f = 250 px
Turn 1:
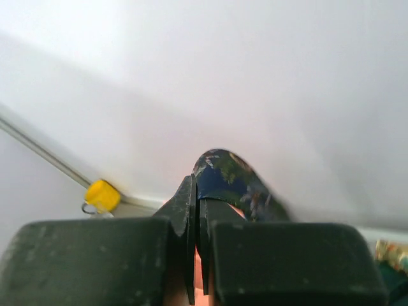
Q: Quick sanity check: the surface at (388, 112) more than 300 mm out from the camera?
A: no
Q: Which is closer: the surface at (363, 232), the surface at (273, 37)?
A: The closer one is the surface at (273, 37).
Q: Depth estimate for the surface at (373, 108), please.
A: Looks like 229 mm.
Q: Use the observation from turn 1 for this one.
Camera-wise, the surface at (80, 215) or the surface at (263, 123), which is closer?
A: The surface at (263, 123) is in front.
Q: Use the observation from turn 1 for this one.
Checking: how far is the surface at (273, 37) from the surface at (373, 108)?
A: About 113 mm apart.
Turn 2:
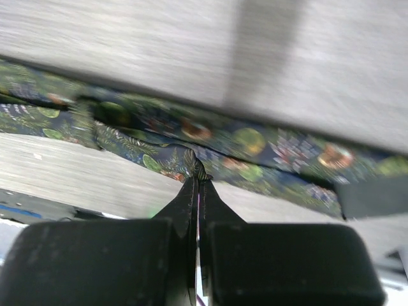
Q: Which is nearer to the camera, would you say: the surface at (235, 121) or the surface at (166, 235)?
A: The surface at (166, 235) is nearer the lens.
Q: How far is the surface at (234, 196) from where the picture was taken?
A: It's roughly 221 mm from the lens.
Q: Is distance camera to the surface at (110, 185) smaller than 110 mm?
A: no
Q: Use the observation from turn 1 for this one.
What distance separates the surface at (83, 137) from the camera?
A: About 620 mm.
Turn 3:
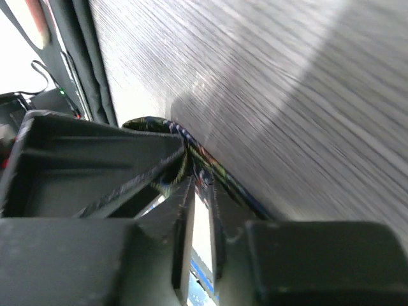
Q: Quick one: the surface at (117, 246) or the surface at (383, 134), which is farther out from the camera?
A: The surface at (383, 134) is the more distant one.
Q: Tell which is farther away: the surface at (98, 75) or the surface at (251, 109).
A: The more distant is the surface at (98, 75).
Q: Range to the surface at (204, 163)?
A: Looks like 153 mm.
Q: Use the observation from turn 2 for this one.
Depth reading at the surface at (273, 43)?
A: It's about 117 mm away.
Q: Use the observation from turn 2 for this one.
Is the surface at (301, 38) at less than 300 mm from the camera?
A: yes
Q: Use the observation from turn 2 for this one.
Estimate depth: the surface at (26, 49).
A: It's about 148 mm away.
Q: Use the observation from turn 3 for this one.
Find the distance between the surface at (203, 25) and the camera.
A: Close to 97 mm.
